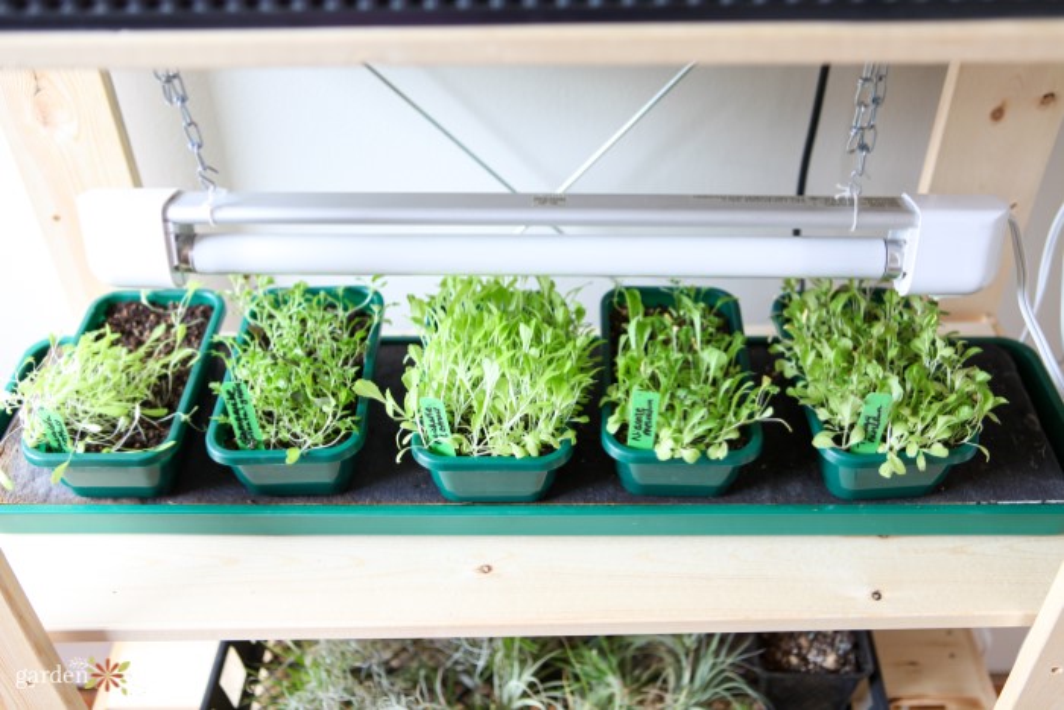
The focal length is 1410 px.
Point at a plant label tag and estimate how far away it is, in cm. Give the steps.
Location: (242, 415)
Opposite edges: (230, 382), (253, 447)
Apparent span = sqrt((253 - 230)^2 + (447 - 382)^2) = 69 px
True span ≈ 4.7 cm
Depth = focal length * true span / apparent span = 1410 * 4.7 / 69 = 96.0 cm
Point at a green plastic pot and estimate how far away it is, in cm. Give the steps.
Location: (312, 461)
Opposite edges: (259, 494), (383, 300)
Apparent span = sqrt((383 - 259)^2 + (494 - 300)^2) = 230 px
True span ≈ 15.9 cm
Depth = focal length * true span / apparent span = 1410 * 15.9 / 230 = 97.5 cm
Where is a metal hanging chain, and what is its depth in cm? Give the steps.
Location: (864, 128)
Opposite edges: (851, 228), (874, 64)
Apparent span = sqrt((874 - 851)^2 + (228 - 64)^2) = 166 px
True span ≈ 10.8 cm
Depth = focal length * true span / apparent span = 1410 * 10.8 / 166 = 91.7 cm
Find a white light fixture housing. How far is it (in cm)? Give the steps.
Location: (823, 242)
Opposite edges: (85, 234), (997, 242)
Apparent span = sqrt((997 - 85)^2 + (242 - 234)^2) = 912 px
True span ≈ 56.8 cm
Depth = focal length * true span / apparent span = 1410 * 56.8 / 912 = 87.8 cm
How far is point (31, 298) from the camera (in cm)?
128.4
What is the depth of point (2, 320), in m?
1.30
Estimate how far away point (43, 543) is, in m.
1.00
